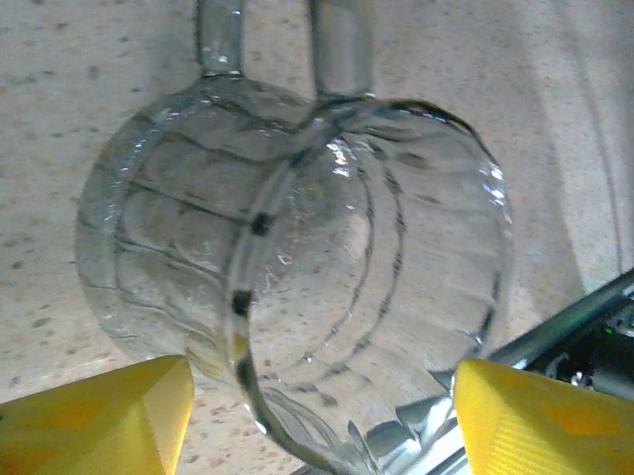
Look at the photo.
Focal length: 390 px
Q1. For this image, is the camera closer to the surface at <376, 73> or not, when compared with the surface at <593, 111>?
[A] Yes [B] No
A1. A

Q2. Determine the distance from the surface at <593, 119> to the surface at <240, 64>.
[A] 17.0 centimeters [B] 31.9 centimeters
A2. B

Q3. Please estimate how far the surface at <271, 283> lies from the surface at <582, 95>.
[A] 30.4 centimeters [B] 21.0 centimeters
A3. A

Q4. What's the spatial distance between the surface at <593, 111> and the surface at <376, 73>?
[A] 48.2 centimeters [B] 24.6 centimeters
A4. B

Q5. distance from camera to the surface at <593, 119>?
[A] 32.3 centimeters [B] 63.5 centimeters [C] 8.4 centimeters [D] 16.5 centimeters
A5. A

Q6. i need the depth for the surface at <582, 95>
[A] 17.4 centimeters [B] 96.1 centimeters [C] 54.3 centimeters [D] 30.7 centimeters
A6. D

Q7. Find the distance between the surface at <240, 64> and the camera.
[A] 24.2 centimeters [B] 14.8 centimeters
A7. B

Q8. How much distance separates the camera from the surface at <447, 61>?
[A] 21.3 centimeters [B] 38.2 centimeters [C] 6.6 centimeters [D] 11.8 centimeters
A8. A

